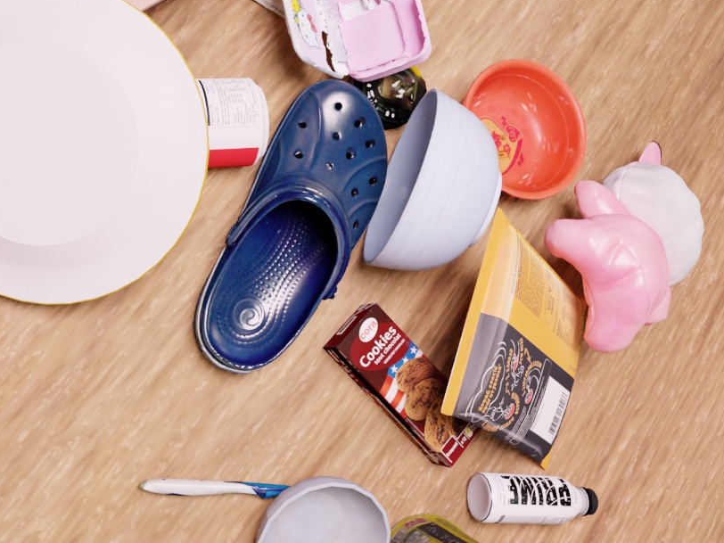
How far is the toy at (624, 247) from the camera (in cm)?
73.6
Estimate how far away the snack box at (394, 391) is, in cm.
68.7
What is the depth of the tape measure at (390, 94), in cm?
72.0
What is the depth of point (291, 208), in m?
0.596
